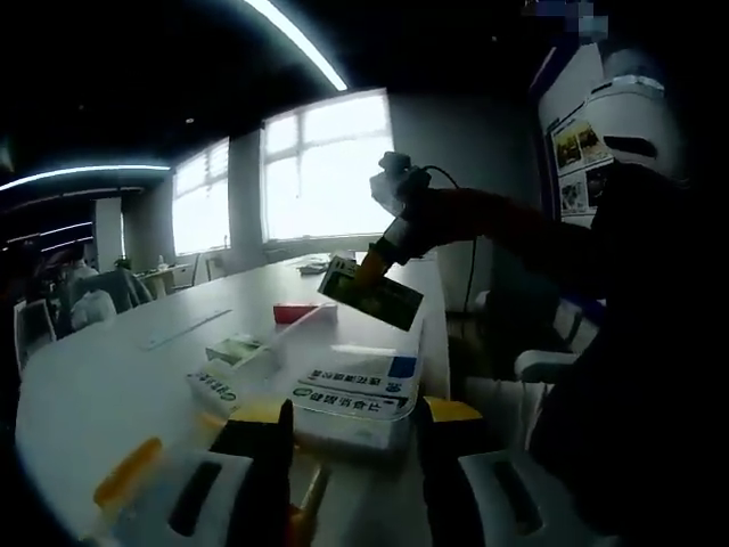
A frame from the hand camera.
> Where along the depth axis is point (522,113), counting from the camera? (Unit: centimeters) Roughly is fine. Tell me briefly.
That's 156 cm.
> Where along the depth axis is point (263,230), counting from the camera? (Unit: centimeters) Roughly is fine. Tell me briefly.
That's 279 cm.
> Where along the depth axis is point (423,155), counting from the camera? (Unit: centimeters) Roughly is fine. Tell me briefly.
That's 208 cm.
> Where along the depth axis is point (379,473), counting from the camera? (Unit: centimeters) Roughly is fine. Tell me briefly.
That's 15 cm.
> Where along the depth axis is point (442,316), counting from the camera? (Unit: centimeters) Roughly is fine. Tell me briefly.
That's 49 cm.
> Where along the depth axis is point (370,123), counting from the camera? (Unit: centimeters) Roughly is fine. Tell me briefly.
That's 219 cm.
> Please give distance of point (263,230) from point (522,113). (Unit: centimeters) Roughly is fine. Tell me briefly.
Roughly 334 cm in a straight line.
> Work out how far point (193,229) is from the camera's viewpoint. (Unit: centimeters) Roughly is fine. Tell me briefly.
Estimated at 323 cm.
